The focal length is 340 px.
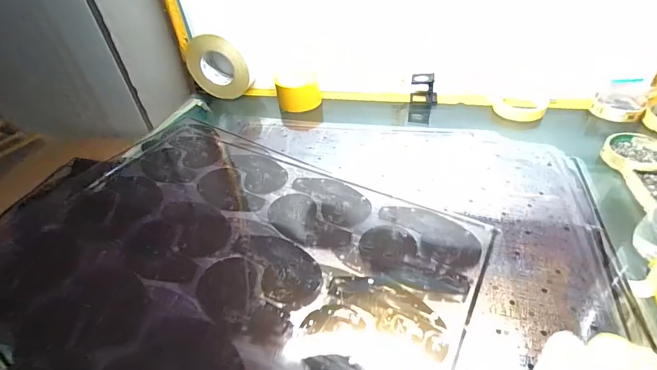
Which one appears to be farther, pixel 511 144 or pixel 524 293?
pixel 511 144

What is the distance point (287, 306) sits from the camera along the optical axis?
0.370 meters

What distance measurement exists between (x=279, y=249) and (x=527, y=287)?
0.289 m

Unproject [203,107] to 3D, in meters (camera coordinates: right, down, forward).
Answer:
(-0.297, -0.184, 0.813)

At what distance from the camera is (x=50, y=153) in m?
0.924

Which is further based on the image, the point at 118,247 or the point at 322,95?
the point at 322,95

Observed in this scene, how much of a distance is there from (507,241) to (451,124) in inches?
14.48

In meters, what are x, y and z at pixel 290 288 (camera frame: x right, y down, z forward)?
(-0.044, 0.118, 0.389)

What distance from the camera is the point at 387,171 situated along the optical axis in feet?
1.801

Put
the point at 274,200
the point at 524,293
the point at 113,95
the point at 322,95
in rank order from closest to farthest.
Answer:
the point at 524,293, the point at 274,200, the point at 322,95, the point at 113,95

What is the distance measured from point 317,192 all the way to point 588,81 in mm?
621

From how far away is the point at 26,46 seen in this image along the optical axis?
71.9cm

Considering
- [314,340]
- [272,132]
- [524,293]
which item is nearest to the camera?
[314,340]

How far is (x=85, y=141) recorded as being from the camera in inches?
39.86

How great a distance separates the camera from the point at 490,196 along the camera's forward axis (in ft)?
1.595

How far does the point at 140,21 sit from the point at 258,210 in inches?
29.66

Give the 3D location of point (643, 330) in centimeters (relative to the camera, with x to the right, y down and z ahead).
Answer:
(30.6, 14.1, 33.2)

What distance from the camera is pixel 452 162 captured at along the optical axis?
55.2 cm

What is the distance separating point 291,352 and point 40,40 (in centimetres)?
88.0

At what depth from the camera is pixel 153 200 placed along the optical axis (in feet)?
1.711

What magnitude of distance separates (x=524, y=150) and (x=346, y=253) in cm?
35.7

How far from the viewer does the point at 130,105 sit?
1113mm
